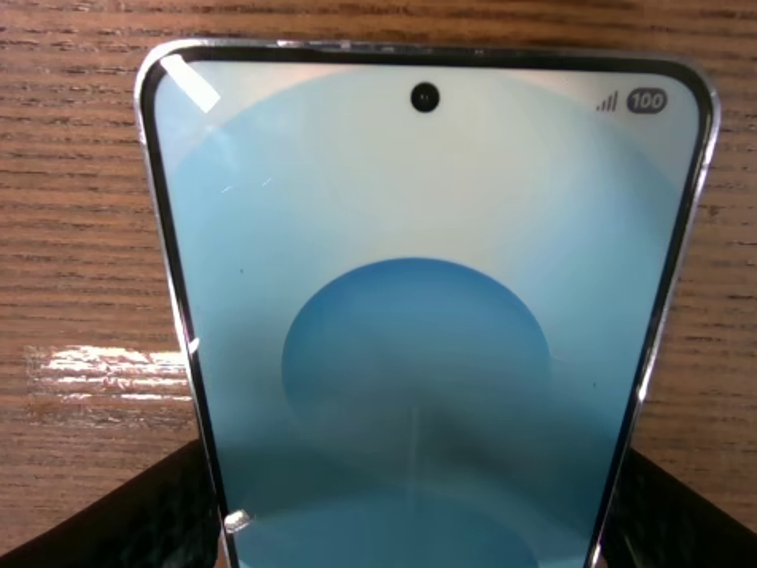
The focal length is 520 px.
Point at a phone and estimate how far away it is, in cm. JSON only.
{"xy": [423, 199], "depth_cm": 6.8}
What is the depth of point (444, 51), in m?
0.06
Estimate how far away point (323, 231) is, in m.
0.07
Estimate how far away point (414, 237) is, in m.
0.07
